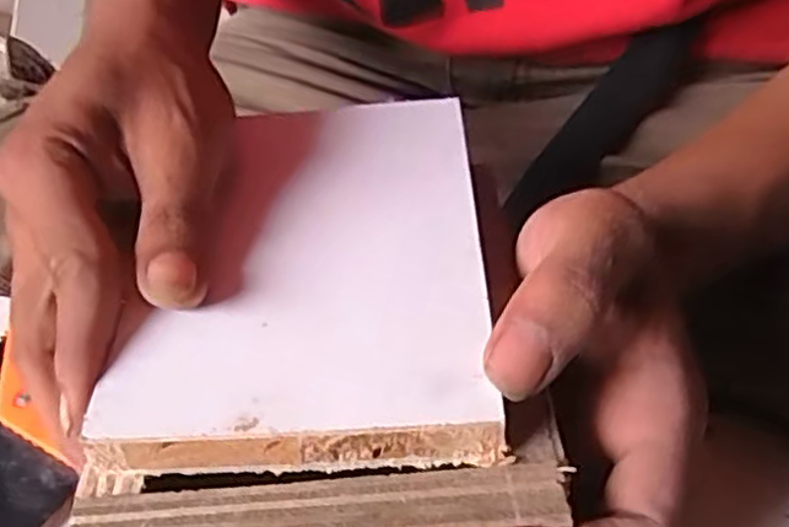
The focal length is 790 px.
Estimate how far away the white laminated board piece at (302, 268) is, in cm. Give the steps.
Edge pixels: (86, 411), (504, 411)
Actual size ≈ 12.9 cm
Size in pixels = 504 − 86 = 418 px
Distance = focal length × actual size ÷ size in pixels = 790 × 12.9 ÷ 418 = 24.4 cm
